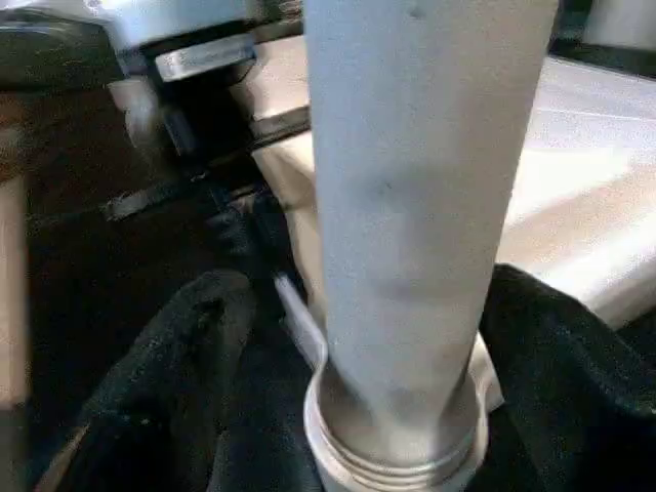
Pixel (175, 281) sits 27.0 centimeters from the camera.
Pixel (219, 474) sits 16.9 centimeters from the camera.
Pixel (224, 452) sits 17.6 centimeters from the camera.
